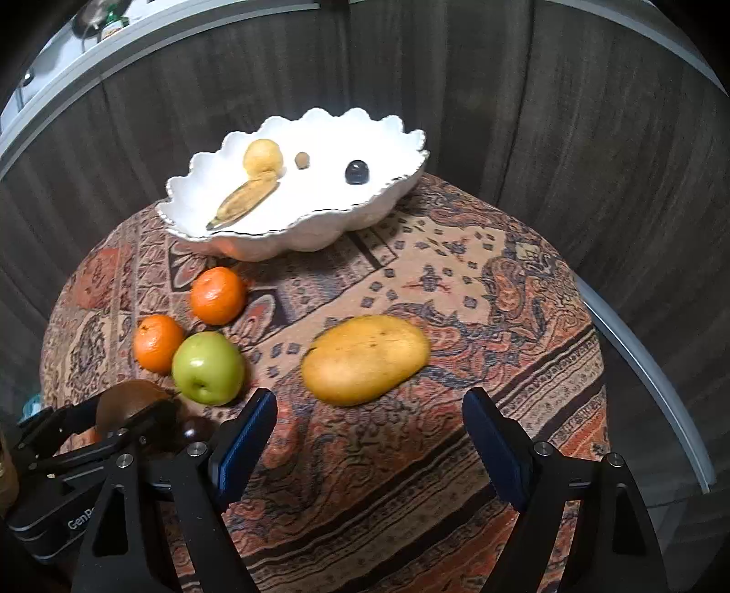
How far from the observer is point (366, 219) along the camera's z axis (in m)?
0.209

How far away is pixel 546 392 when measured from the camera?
16.1cm

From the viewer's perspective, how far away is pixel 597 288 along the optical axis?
0.259 metres

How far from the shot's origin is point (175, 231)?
0.173m

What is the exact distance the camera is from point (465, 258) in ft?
0.763

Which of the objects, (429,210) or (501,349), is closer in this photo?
(501,349)

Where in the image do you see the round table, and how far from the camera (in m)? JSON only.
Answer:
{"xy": [525, 282], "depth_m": 0.216}

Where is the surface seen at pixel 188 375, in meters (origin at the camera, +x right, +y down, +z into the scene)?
(-0.109, 0.037, 0.142)

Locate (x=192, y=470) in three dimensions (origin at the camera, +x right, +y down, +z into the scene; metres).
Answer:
(-0.051, 0.045, 0.060)

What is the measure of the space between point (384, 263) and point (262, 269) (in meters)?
0.109

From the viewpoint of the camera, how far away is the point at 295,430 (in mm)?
158

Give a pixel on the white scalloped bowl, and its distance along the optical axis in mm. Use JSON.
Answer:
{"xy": [365, 214], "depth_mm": 200}

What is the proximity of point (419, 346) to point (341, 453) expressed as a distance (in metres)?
0.078

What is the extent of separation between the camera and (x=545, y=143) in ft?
0.736

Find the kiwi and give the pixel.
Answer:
(127, 401)

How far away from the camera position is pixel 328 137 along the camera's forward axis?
33.0cm

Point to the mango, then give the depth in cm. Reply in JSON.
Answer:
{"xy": [365, 358], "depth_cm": 15.0}

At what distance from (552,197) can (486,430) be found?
11.86 inches

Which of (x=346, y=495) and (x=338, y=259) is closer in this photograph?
(x=346, y=495)

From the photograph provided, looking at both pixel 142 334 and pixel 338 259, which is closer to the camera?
pixel 142 334

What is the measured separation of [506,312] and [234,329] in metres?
0.211
